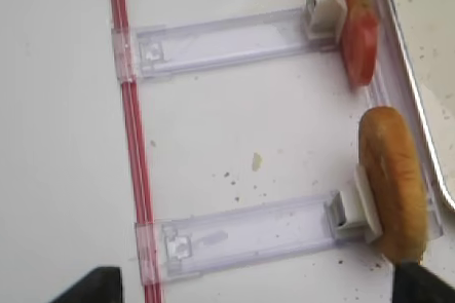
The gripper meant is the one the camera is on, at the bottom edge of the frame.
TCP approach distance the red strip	16.4 cm
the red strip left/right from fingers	6.1 cm to the left
